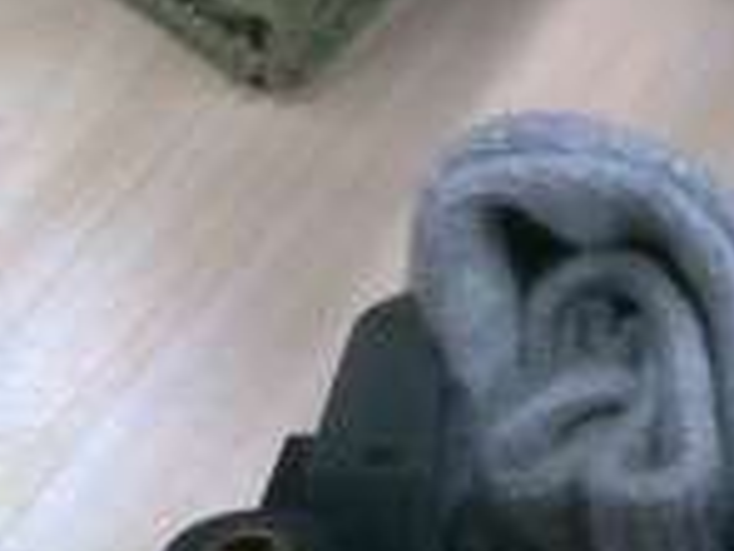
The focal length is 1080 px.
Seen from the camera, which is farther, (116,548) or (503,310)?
(116,548)

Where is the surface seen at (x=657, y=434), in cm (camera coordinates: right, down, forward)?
(2.0, 1.1, 7.2)

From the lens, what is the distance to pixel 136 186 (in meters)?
0.179

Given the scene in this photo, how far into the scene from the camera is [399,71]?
0.658ft

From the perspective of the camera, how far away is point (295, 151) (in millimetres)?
188

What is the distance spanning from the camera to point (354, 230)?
184mm

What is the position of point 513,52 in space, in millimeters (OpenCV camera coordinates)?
(29, -44, 209)

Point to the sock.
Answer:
(627, 434)

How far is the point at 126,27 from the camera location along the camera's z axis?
191mm

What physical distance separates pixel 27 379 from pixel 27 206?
1.12 inches

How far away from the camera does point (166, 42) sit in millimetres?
191

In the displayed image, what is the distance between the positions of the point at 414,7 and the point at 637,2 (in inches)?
2.00

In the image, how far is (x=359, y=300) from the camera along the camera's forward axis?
179mm

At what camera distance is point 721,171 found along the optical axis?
0.687 feet

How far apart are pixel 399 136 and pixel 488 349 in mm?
114

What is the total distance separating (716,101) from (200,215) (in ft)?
0.359
